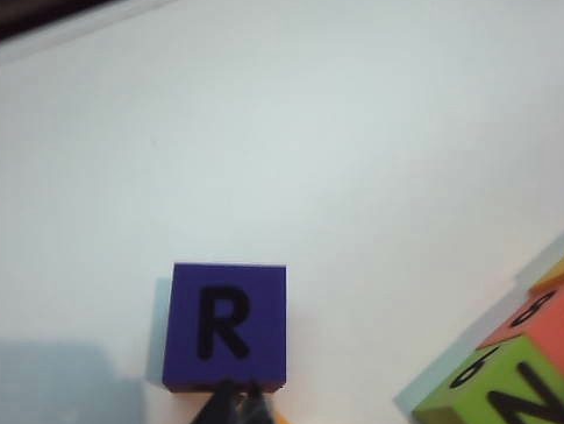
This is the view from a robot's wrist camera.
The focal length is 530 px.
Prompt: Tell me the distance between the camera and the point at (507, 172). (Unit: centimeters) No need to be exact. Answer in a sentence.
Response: The point at (507, 172) is at a depth of 33 centimeters.

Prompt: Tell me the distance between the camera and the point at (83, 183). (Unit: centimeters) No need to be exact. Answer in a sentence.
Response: The point at (83, 183) is at a depth of 30 centimeters.

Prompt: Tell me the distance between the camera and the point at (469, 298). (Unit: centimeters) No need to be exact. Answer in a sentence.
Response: The point at (469, 298) is at a depth of 29 centimeters.

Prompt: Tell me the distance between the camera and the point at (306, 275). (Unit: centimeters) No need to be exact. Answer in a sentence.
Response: The point at (306, 275) is at a depth of 29 centimeters.

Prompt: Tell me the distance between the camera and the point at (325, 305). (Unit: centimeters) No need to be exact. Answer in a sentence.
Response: The point at (325, 305) is at a depth of 28 centimeters.

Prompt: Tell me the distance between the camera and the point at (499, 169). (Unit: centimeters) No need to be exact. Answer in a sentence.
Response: The point at (499, 169) is at a depth of 33 centimeters.

